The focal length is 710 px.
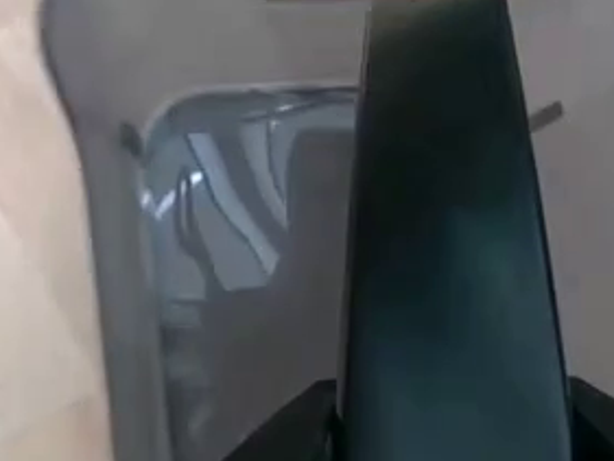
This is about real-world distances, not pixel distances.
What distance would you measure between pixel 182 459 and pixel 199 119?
102 millimetres

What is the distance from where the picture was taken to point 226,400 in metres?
0.212

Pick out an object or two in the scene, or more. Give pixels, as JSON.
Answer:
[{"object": "black stapler", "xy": [451, 217]}]

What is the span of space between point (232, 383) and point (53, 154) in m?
0.085

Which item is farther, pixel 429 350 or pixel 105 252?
pixel 105 252

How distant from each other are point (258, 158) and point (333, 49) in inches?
1.59

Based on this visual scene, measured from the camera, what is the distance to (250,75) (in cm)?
22.3

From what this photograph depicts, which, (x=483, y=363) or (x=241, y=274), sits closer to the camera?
(x=483, y=363)

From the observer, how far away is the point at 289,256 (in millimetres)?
220

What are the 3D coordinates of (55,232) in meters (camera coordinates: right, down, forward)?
(-0.072, 0.001, 0.213)

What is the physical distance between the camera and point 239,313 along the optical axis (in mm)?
215

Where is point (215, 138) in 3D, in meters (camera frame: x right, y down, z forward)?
(-0.027, -0.027, 0.222)

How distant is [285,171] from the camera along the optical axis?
0.223m

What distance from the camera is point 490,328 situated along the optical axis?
0.084m

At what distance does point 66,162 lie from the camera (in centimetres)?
21.6

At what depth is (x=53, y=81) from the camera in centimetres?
21.5

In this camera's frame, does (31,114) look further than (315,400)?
Yes

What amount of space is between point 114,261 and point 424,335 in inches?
5.79
